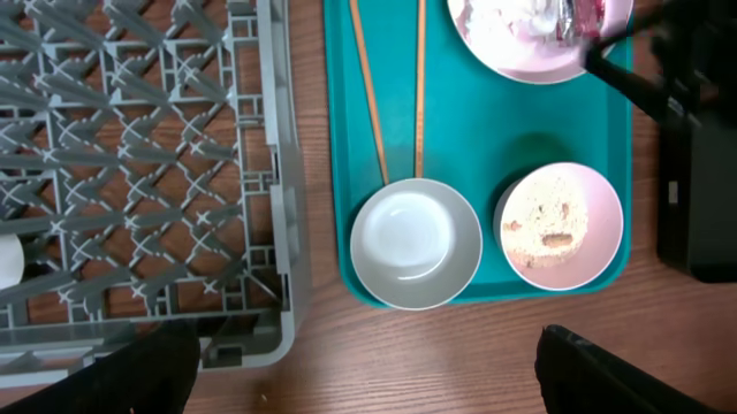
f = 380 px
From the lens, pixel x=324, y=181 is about 37.7 centimetres away.
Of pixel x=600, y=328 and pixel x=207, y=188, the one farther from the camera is pixel x=600, y=328.
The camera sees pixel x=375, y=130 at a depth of 37.0 centimetres.
